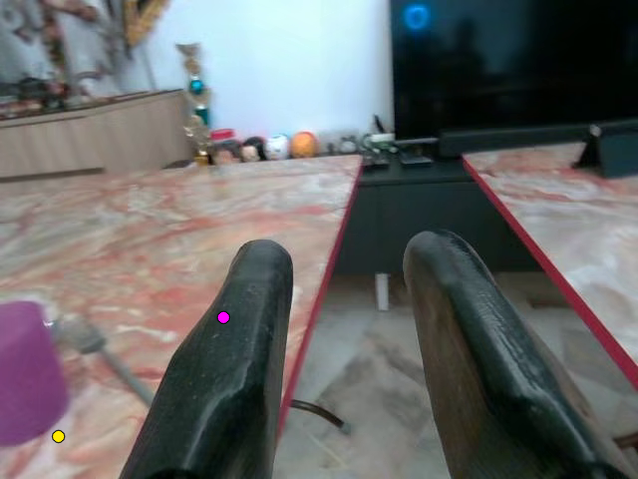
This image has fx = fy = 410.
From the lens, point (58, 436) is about 27.3 centimetres away.
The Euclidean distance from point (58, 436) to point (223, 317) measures 28.6 centimetres.
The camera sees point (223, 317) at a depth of 6.8 centimetres.
